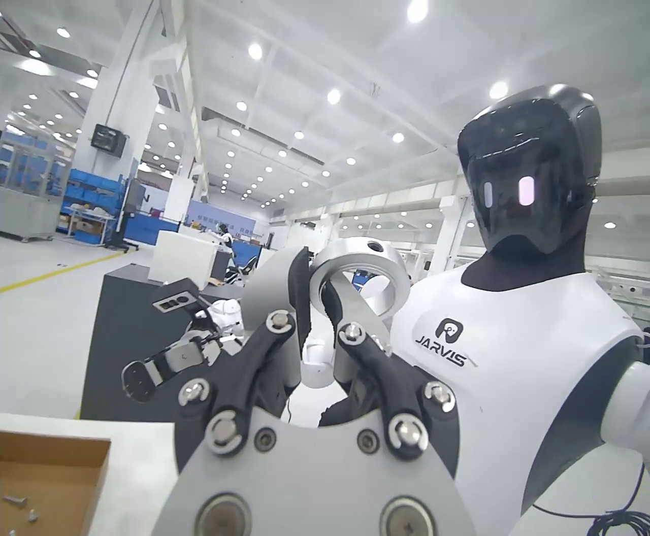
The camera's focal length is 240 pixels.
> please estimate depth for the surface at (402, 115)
roughly 5167 millimeters
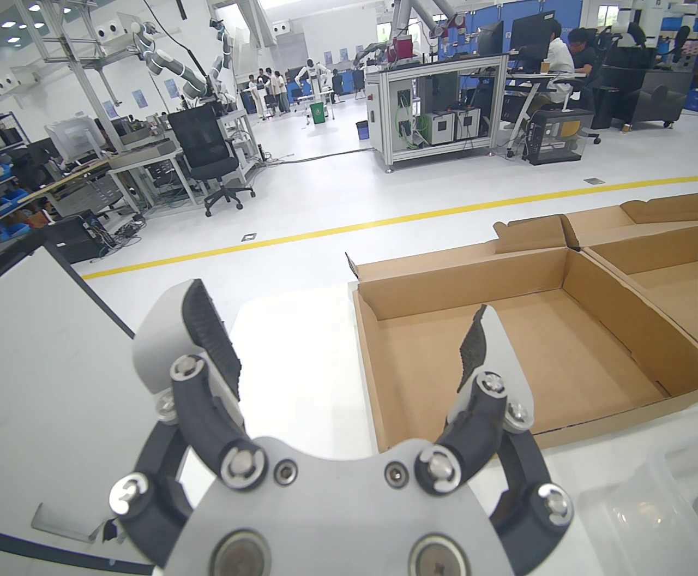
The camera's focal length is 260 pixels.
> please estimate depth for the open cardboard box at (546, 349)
roughly 315 millimeters
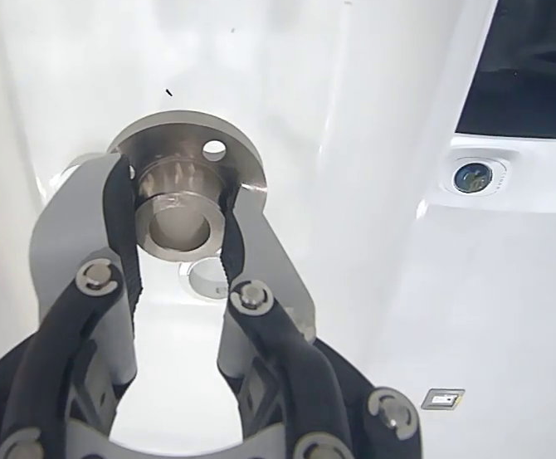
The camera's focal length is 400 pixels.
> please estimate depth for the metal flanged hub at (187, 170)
roughly 121 millimeters
